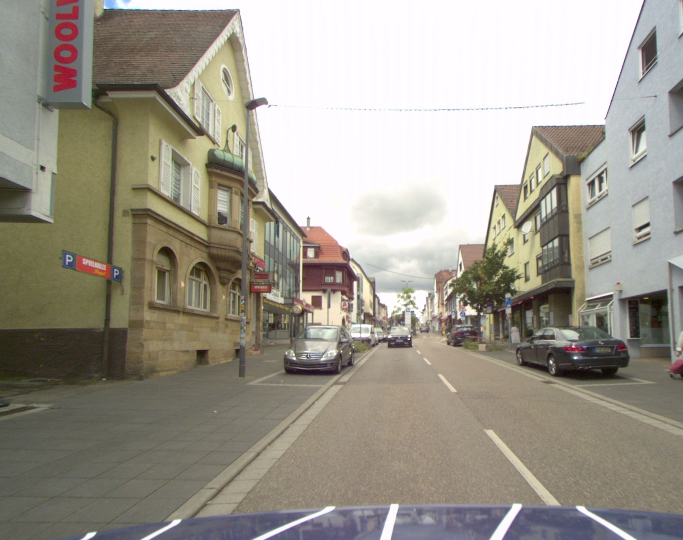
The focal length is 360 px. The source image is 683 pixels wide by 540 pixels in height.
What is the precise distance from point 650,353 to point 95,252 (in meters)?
18.9

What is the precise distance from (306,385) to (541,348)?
7.29 meters

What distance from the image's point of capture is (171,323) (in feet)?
38.5

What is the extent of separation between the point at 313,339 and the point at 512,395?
758 centimetres

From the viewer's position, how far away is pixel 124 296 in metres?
10.7

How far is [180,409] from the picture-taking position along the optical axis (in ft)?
24.4

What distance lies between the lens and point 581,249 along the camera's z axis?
669 inches

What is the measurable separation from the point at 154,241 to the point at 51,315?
3.19 metres

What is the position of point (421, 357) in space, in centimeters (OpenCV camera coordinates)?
(426, 454, 1803)

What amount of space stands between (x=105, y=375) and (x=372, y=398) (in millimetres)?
7087

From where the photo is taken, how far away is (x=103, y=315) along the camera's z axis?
34.4ft

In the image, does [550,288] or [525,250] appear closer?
[550,288]

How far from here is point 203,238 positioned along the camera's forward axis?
1397 cm

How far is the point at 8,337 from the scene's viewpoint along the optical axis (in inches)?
426

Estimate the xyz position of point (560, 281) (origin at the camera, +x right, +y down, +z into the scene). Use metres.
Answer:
(11.18, 0.52, 16.99)

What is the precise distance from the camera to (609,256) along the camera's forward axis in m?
14.9

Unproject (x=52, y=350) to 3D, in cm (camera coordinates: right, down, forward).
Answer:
(-742, 219, 1056)

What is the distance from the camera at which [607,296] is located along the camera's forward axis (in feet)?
47.9

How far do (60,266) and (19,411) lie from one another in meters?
3.08

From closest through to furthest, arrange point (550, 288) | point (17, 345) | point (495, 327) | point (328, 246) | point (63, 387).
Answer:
1. point (63, 387)
2. point (17, 345)
3. point (550, 288)
4. point (495, 327)
5. point (328, 246)

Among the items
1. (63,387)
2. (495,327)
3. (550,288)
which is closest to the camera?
(63,387)

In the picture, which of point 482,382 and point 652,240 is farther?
point 652,240

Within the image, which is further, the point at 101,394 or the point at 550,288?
the point at 550,288
